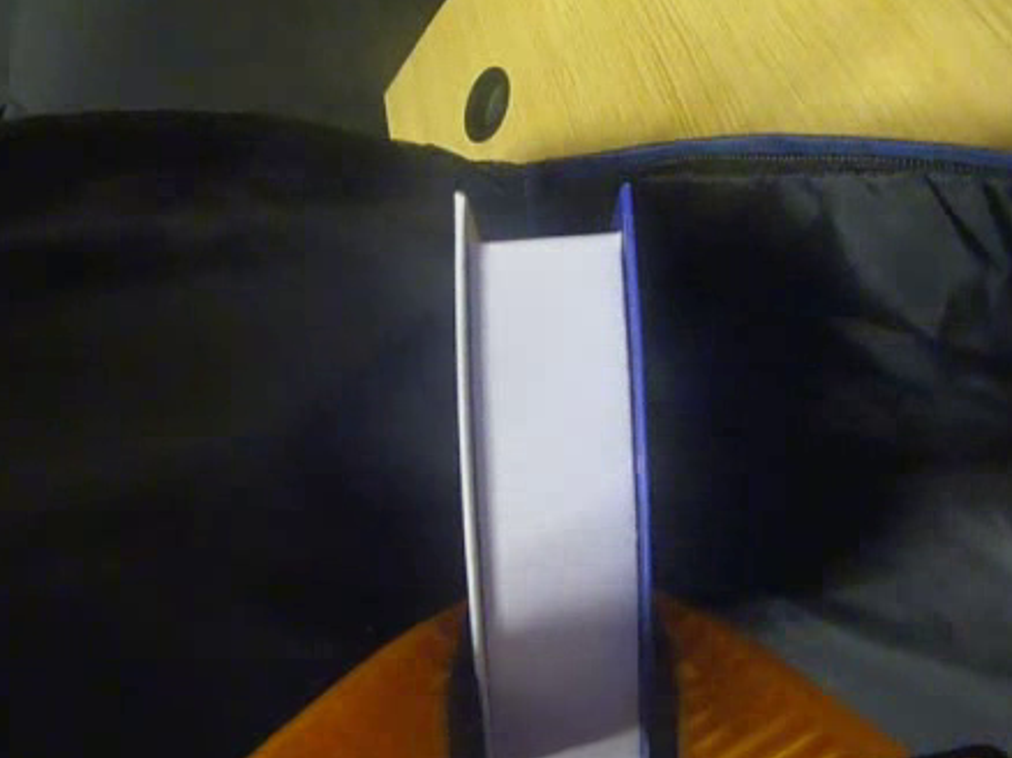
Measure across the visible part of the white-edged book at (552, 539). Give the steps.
True size ≈ 3.6 cm
Opposite edges: (463, 546), (650, 532)
Apparent size = sqrt((650 - 463)^2 + (546 - 532)^2) = 188 px
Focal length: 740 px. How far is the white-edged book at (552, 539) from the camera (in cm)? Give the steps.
Distance = focal length * true size / apparent size = 740 * 3.6 / 188 = 14.2 cm
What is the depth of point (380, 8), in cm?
51.9
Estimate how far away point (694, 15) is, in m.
0.329
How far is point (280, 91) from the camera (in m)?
0.563
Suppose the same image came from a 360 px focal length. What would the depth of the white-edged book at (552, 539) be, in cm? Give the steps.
Distance = focal length * true size / apparent size = 360 * 3.6 / 188 = 6.9 cm
